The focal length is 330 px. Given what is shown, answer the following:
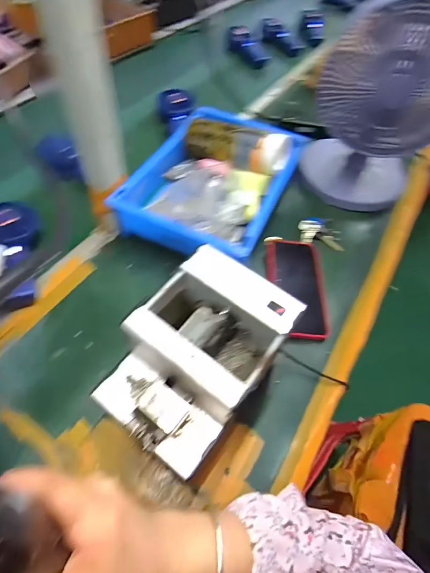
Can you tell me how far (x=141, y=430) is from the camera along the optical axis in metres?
0.319

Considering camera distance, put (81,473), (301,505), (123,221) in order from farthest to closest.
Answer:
(123,221), (81,473), (301,505)

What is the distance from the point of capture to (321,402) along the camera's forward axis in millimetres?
416

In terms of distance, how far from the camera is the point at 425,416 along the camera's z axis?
1.931ft

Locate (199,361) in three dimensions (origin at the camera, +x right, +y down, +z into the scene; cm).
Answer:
(-1.3, 6.4, 28.4)

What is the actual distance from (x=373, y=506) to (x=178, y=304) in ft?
1.488

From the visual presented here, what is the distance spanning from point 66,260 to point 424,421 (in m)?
0.662

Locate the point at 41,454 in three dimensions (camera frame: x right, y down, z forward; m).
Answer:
(-0.189, 0.183, 0.358)

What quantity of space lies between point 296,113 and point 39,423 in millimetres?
756

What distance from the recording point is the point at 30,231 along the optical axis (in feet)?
1.627

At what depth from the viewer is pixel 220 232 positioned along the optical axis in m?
0.467

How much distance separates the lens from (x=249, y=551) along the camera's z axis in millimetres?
263

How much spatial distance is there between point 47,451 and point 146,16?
105.5 centimetres

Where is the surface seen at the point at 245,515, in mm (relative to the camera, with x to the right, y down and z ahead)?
(27, 201, 289)

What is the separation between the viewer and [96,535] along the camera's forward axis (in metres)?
0.187

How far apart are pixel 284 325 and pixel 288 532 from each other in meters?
0.175

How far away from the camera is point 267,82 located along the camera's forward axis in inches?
35.35

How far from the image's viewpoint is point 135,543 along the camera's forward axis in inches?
8.20

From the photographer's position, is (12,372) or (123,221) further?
(123,221)

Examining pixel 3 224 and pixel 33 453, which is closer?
pixel 33 453

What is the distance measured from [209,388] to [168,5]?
3.891 feet

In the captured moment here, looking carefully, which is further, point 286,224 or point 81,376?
point 286,224

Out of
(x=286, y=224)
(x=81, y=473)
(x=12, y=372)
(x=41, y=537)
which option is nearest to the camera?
(x=41, y=537)
